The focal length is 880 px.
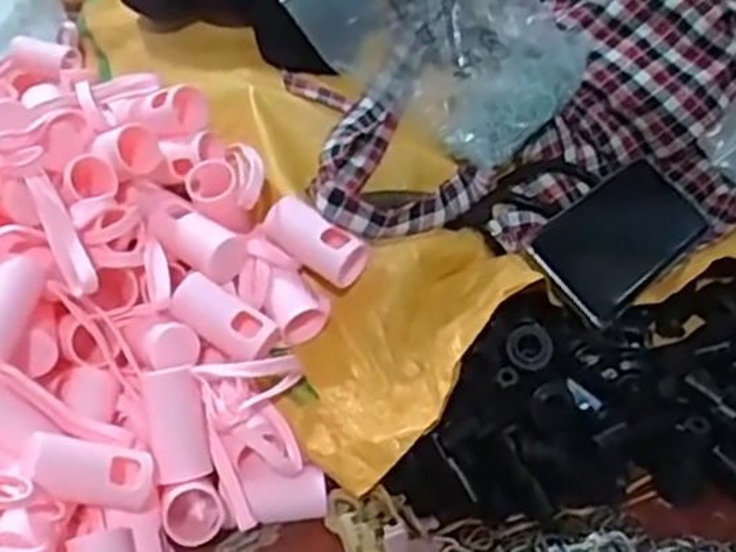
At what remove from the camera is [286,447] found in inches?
19.85

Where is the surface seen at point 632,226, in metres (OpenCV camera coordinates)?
(0.247, -0.046, 0.823)

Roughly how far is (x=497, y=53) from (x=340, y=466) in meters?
0.31

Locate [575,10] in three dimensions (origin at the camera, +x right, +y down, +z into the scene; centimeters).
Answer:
(15.5, -19.9, 66.2)

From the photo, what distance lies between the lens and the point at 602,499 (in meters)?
0.51

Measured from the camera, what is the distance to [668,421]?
0.51 meters

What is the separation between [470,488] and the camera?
0.50 m

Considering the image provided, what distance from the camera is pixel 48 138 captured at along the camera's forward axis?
0.52 meters

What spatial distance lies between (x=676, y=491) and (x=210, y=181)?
1.110ft

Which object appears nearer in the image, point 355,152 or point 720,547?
point 720,547

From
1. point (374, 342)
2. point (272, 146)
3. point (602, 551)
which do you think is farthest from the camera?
point (272, 146)

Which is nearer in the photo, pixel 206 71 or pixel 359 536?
pixel 359 536

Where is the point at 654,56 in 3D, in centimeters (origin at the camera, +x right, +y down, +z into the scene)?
(20.9, -16.0, 64.5)

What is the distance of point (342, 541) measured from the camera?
495 millimetres

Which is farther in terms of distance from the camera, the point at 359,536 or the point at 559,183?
the point at 559,183

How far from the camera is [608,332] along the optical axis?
55.8cm

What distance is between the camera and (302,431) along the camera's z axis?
1.664 feet

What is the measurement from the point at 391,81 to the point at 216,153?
0.13 m

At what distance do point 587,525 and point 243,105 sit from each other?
0.35 m

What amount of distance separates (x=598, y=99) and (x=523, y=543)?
1.086 feet

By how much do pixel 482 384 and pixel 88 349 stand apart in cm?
23.6

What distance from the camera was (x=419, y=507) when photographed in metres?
0.50

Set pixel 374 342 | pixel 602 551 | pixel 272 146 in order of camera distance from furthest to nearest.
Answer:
1. pixel 272 146
2. pixel 374 342
3. pixel 602 551
